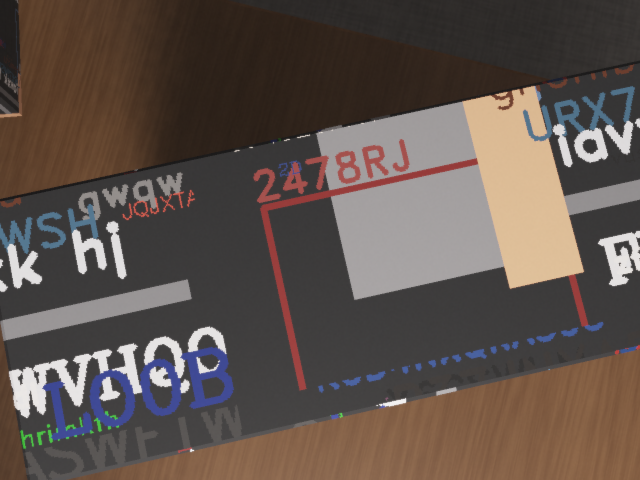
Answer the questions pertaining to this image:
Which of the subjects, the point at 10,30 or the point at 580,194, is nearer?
the point at 580,194

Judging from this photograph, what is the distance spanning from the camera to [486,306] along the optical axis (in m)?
0.18

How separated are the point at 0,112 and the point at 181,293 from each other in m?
0.25

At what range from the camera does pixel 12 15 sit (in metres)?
0.40

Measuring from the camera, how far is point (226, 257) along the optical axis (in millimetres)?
186

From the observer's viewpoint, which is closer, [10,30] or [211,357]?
[211,357]

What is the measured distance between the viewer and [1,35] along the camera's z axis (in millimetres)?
385

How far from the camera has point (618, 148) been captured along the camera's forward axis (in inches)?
7.47

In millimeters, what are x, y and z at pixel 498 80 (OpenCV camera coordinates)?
(81, -72, 409)

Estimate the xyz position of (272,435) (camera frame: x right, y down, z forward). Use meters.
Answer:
(-0.020, 0.083, 0.386)

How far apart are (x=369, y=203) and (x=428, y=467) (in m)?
0.23

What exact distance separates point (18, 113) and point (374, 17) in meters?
0.85

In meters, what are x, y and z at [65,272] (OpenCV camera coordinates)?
(-0.052, 0.007, 0.186)

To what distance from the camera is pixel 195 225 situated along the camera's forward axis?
18.7cm

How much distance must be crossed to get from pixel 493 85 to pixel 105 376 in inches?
10.80

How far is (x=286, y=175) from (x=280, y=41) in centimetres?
23.6

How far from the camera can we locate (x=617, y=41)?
1.19 metres

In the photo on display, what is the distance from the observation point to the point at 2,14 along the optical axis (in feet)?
1.27

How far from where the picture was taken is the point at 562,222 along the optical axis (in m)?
0.19

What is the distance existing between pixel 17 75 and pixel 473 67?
0.20 meters
